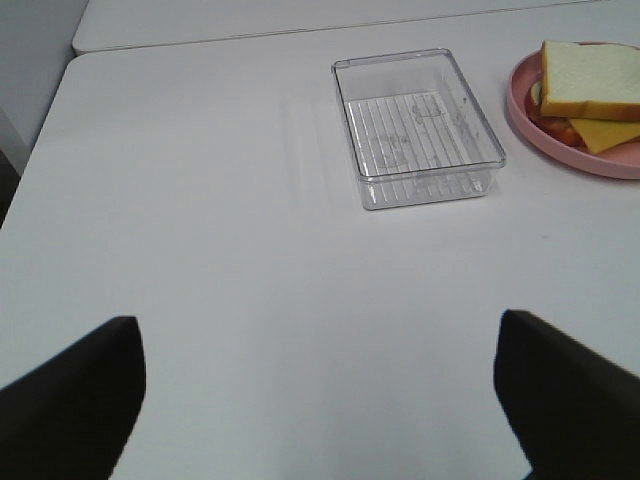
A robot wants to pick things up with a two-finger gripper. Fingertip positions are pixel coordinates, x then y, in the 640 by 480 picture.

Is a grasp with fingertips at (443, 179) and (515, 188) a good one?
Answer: No

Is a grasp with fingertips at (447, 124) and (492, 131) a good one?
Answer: Yes

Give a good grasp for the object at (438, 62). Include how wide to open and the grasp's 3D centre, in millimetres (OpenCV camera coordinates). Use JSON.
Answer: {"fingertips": [[334, 148], [363, 147]], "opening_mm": 30, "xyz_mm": [31, -72, 507]}

